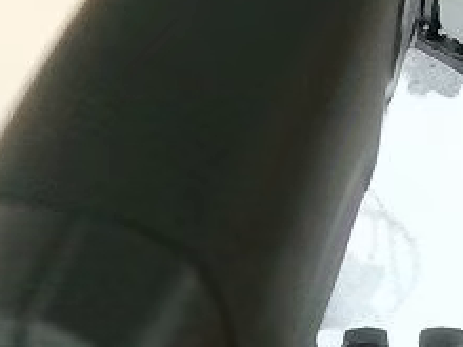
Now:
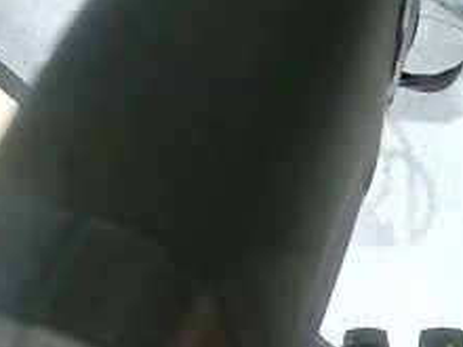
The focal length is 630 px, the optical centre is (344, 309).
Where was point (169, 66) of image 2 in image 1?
on the gripper
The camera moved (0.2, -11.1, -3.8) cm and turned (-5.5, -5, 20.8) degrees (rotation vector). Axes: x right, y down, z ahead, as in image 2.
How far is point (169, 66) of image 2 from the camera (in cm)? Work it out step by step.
Same point in image 1: it moves with the camera, so can't triangulate
Depth ≈ 6.1 cm
